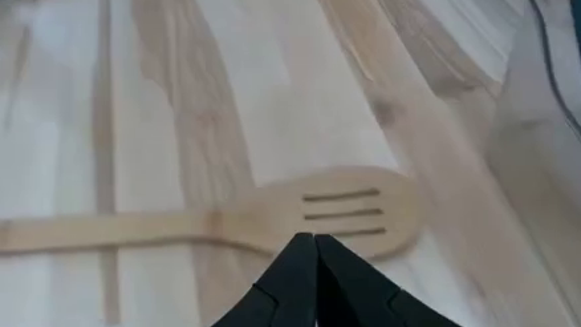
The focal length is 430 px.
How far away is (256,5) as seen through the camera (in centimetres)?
37.2

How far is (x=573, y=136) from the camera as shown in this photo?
0.26 meters

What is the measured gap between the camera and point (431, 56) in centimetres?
31.4

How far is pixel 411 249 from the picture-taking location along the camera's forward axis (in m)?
0.24

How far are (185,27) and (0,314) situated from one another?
9.91 inches

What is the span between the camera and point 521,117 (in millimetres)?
276

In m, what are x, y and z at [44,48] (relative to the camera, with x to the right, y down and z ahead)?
(-0.218, -0.101, 0.376)

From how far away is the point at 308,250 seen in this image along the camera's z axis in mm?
92

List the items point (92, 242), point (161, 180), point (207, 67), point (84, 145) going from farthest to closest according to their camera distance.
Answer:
point (207, 67)
point (84, 145)
point (161, 180)
point (92, 242)

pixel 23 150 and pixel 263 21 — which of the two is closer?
pixel 23 150

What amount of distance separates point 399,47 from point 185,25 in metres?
0.18

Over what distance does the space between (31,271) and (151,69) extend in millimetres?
172

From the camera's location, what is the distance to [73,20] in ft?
1.29

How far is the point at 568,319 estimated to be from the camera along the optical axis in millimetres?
208

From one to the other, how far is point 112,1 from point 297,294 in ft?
1.34

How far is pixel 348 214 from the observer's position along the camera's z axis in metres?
0.25

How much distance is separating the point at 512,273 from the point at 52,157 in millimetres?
301

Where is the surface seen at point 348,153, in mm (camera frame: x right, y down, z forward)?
(36, -6, 276)

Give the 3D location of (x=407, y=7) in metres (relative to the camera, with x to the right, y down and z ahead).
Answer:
(0.092, -0.122, 0.347)

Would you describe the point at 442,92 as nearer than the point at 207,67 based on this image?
Yes

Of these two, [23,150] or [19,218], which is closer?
[19,218]

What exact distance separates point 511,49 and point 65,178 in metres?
0.32

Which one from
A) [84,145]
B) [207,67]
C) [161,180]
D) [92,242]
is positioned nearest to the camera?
[92,242]
